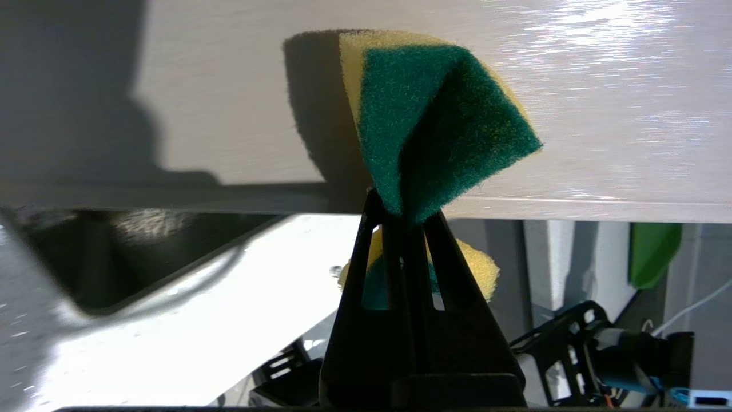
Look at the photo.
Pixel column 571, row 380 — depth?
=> 21.8in
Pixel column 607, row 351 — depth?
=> 21.1in
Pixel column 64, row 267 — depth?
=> 8.5in
